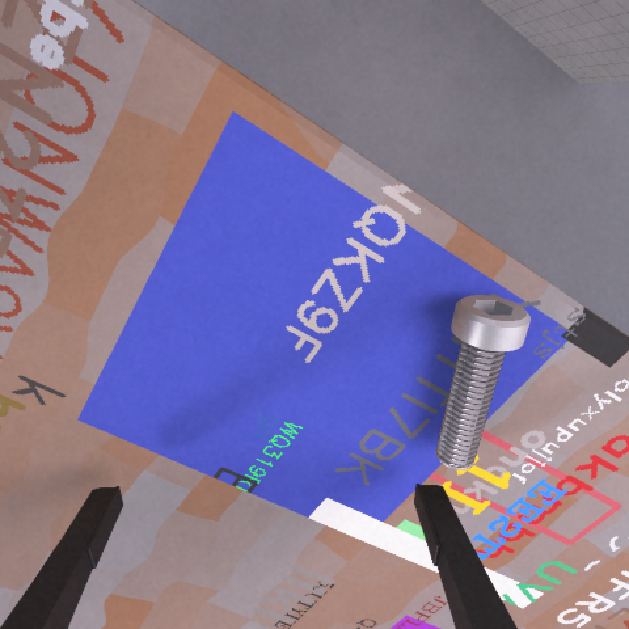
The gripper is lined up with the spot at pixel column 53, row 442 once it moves 7.3 cm to the left and 1.0 cm up.
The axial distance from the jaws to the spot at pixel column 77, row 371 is 1.1 cm.
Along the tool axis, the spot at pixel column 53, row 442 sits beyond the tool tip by 1.2 cm.
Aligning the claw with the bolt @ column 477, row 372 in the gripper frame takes 5.9 cm to the right and 4.6 cm up.
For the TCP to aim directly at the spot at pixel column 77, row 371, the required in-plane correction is 5.8 cm to the left and 3.8 cm up.
